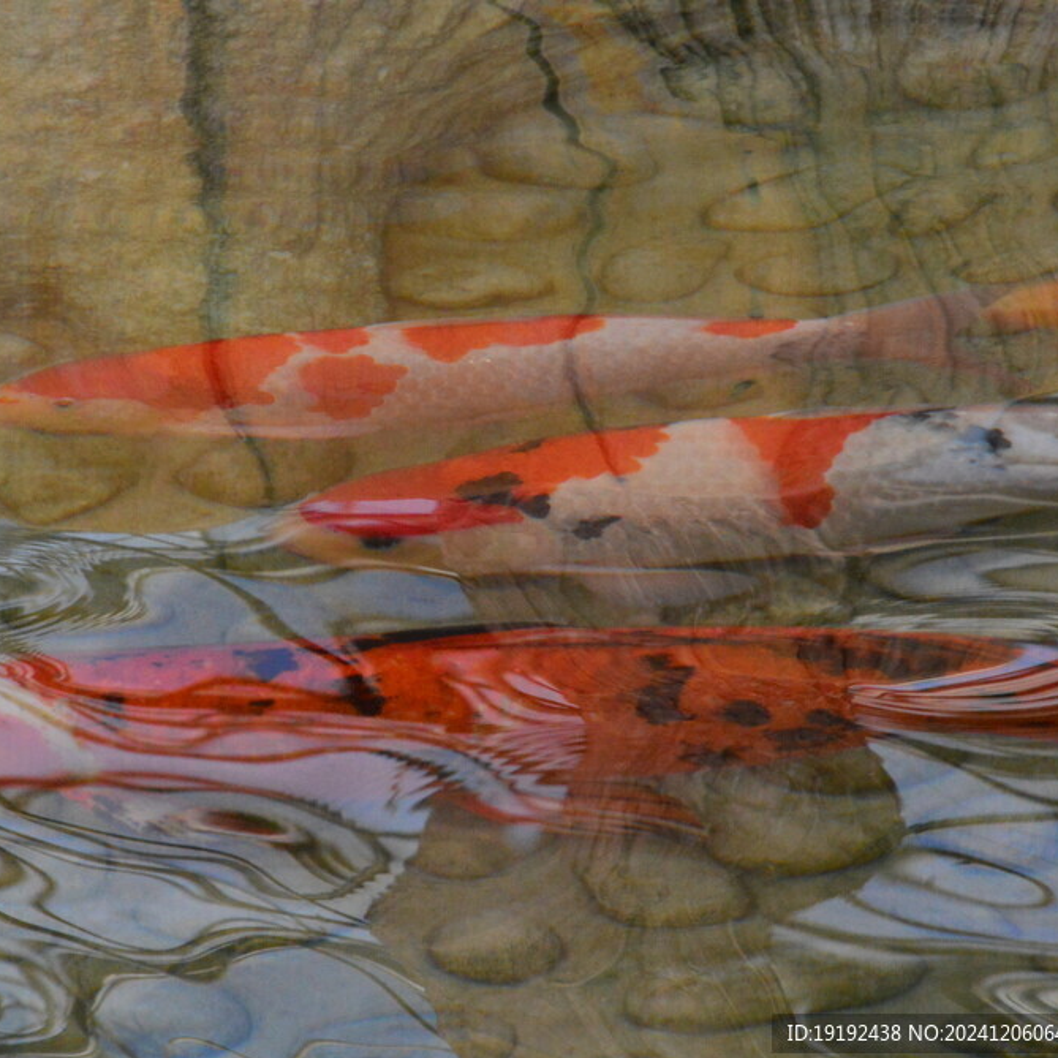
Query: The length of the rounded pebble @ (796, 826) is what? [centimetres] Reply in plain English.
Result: About 8.1 cm.
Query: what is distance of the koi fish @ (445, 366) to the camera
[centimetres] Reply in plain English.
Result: Estimated at 98.1 cm.
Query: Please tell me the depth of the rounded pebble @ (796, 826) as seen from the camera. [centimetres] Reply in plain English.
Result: 73.8 cm, roughly.
